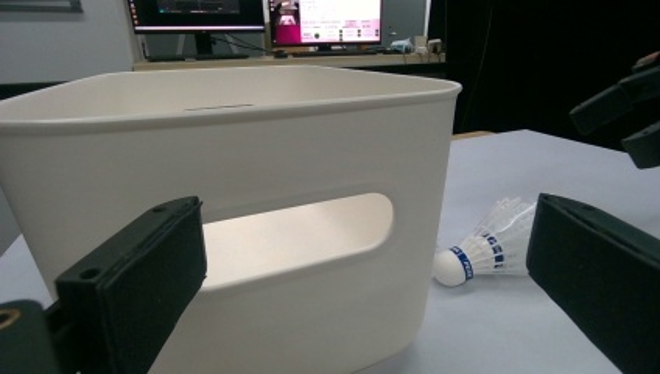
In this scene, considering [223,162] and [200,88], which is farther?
[200,88]

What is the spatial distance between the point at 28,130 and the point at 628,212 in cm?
46.9

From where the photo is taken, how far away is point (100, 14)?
111.9 cm

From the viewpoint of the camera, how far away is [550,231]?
8.1cm

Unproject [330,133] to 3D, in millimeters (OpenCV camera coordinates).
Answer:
(0, -18, 115)

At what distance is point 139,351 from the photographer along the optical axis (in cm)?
6.3

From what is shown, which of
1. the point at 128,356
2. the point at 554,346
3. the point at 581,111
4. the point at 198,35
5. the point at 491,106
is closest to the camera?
the point at 128,356

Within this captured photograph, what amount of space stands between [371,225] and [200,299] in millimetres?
154

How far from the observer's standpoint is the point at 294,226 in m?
0.326

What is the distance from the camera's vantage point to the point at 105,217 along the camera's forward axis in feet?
0.328

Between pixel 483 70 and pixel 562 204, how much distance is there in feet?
5.119

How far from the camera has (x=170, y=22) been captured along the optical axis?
1516mm

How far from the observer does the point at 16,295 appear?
0.248 metres

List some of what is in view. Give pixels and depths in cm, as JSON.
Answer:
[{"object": "bin", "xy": [234, 156], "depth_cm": 10.6}]

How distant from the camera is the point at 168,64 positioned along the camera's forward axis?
1.297 metres

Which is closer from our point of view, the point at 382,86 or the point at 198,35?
the point at 382,86

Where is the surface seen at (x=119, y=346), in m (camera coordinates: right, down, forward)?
(-0.036, 0.027, 0.057)

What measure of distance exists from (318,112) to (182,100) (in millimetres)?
256
